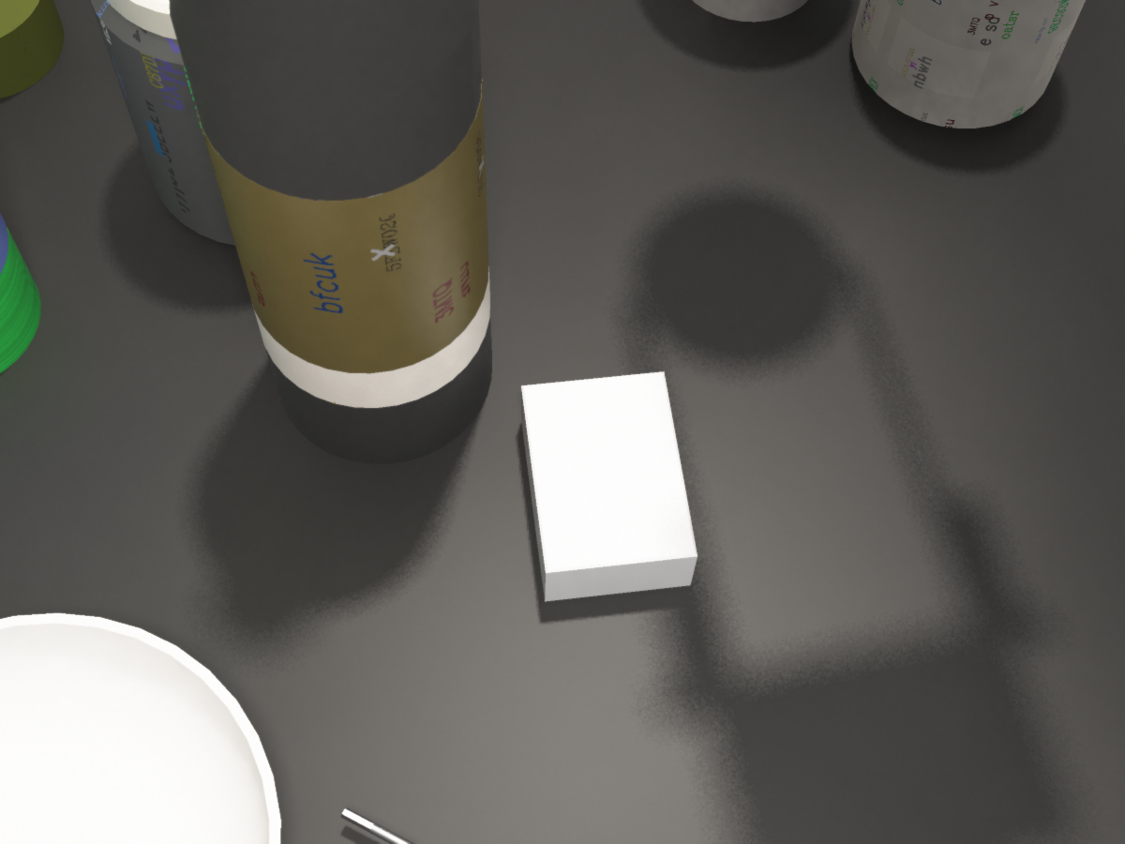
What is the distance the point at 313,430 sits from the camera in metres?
0.522

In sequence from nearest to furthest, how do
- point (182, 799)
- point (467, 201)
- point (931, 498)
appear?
point (467, 201)
point (182, 799)
point (931, 498)

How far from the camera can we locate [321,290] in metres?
0.436

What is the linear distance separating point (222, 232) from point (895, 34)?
0.256 metres

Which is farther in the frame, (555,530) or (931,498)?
(931,498)

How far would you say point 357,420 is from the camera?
0.503 meters

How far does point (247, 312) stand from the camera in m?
0.557

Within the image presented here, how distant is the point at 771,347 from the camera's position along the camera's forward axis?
21.86 inches

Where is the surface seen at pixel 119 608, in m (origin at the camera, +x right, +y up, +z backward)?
(-0.143, -0.060, -0.503)

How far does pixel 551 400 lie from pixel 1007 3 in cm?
21.0

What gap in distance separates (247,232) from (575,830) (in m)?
0.203

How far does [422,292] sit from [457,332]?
36 mm

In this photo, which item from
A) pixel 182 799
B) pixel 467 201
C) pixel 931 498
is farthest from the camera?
pixel 931 498

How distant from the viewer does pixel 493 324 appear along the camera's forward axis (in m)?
0.557

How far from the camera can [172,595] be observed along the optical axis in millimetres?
506

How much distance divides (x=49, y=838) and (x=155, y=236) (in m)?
0.221

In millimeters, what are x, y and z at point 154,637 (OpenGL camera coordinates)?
(-118, -62, -451)

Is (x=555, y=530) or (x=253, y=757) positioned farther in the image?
(x=555, y=530)

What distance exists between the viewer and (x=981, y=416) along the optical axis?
0.544m

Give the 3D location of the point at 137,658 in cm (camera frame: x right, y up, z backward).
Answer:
(-12.6, -7.0, -45.9)

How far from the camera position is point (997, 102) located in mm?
585

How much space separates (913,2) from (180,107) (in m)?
0.259

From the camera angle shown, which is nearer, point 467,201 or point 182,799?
point 467,201
